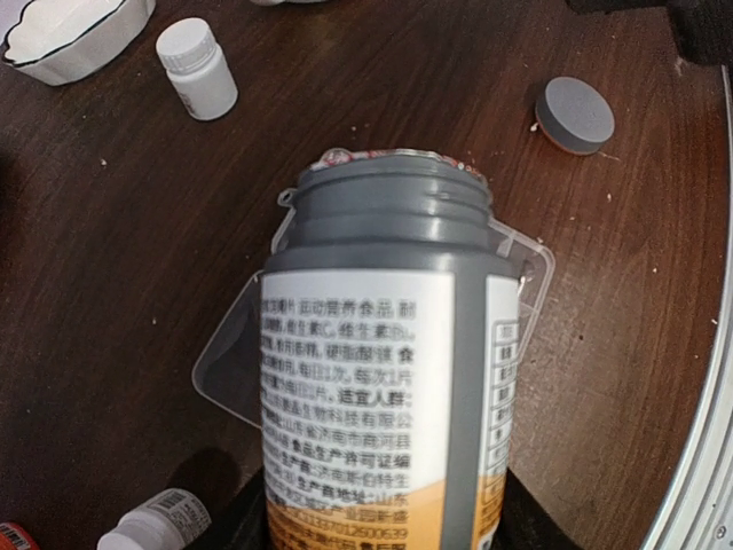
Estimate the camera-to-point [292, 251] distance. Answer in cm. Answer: 6.1
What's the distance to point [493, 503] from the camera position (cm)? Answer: 6.1
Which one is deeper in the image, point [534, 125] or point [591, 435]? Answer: point [534, 125]
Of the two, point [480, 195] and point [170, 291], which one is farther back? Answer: point [170, 291]
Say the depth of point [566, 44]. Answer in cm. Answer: 23.6
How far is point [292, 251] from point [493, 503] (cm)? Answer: 5.7
